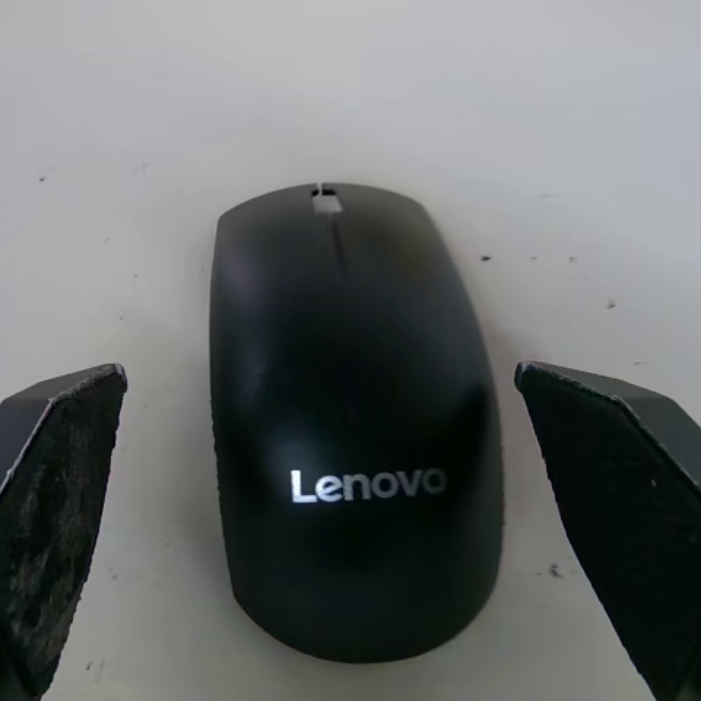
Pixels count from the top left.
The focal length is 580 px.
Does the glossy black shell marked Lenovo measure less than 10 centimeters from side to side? yep
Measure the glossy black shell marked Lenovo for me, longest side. roughly 10.5 centimeters
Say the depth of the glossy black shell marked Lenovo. roughly 9.8 centimeters
